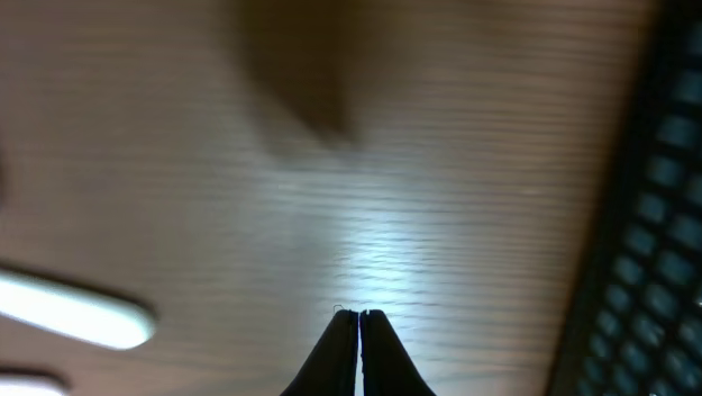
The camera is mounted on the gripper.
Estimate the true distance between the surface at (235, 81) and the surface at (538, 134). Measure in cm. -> 10.8 cm
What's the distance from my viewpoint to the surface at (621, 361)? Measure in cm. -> 12.5 cm
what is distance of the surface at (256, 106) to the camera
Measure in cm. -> 12.4 cm
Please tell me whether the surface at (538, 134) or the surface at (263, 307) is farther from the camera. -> The surface at (263, 307)
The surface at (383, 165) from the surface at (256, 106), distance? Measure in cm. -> 4.9 cm
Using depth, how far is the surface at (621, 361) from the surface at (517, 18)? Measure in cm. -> 12.1 cm
